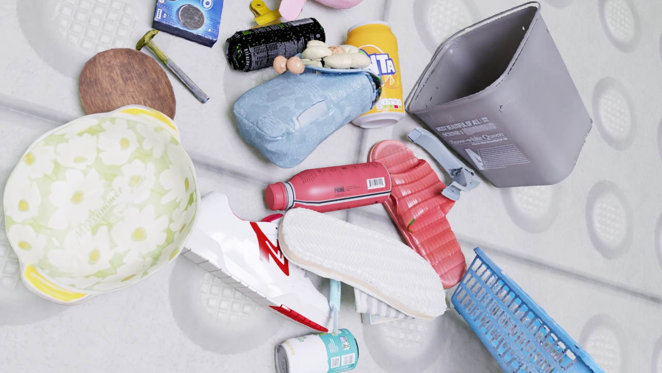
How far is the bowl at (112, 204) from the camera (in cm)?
51.1
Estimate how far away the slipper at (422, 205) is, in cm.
71.8
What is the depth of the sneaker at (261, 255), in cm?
59.4
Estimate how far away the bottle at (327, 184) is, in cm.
65.4
